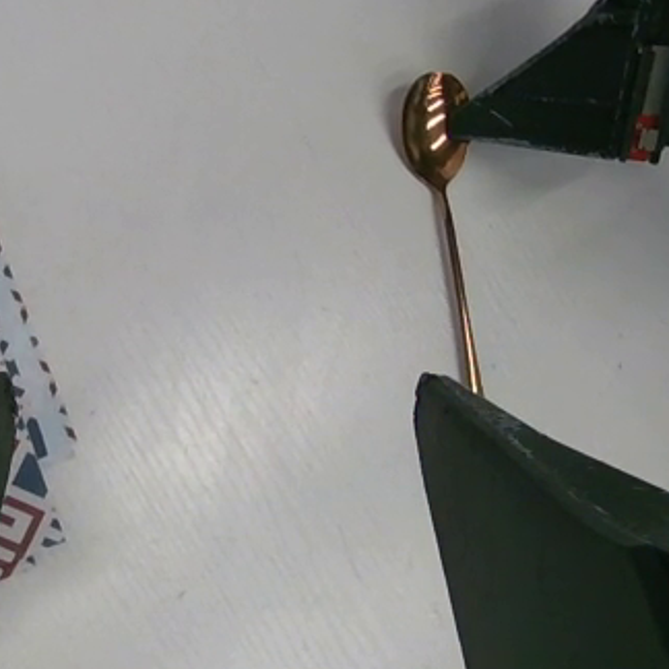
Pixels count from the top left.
**Question:** I'd like the distance from the camera to the spoon at (434, 153). In m, please.
**Answer:** 0.401

**Question:** How far should you strafe to line up with the spoon at (434, 153), in m? Use signs: + is right.
**Answer:** 0.107

